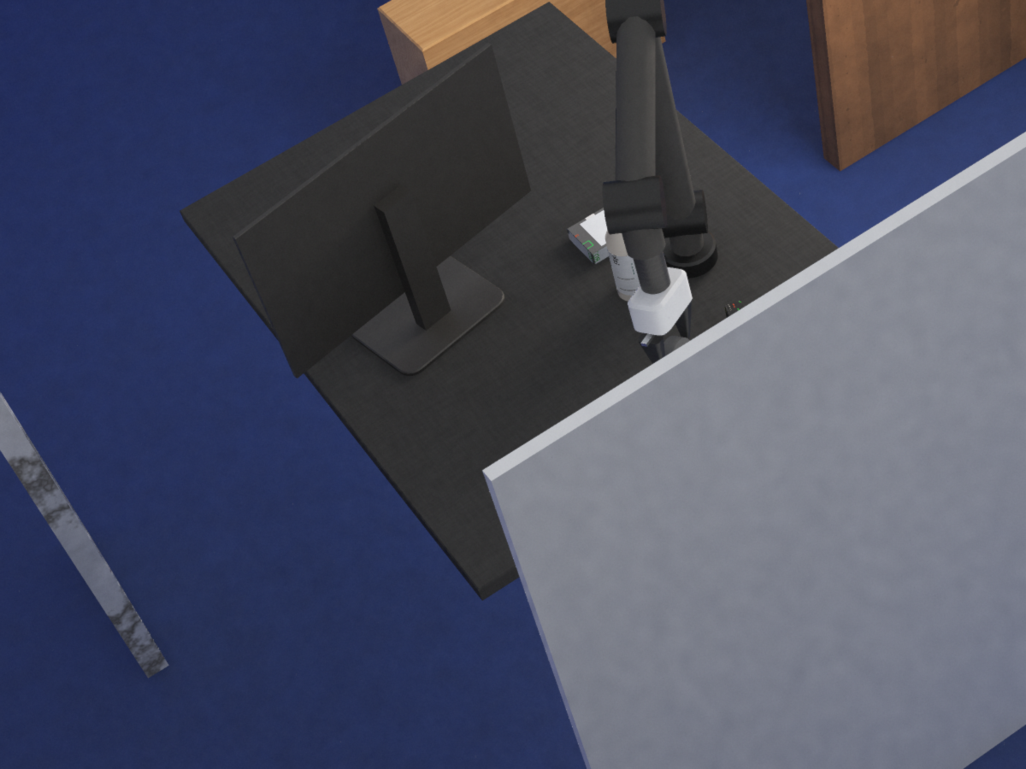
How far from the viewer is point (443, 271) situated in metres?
3.194

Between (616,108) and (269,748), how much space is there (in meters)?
1.638

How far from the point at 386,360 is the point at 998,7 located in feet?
6.316

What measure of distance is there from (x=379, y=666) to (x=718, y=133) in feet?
5.082

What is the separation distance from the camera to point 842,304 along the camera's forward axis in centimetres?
234.9

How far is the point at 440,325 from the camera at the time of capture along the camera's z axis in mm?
3116

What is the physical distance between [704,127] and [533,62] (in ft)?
3.608

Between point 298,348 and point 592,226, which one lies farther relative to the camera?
point 592,226

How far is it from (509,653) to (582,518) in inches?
55.76

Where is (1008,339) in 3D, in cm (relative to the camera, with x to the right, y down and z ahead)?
(66.4, -6.0, 259.9)

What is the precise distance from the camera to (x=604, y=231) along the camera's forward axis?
3.154 m

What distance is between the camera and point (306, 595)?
12.727 ft

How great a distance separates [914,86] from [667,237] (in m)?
1.424

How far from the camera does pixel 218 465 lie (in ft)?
13.624

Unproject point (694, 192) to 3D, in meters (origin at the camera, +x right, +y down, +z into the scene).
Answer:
(0.283, -0.299, 3.014)

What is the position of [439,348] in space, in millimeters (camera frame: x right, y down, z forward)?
(-118, -58, 3084)

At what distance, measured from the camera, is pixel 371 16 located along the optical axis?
5.054 m

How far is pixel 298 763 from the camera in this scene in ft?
11.909

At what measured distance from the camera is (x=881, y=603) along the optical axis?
2846 millimetres
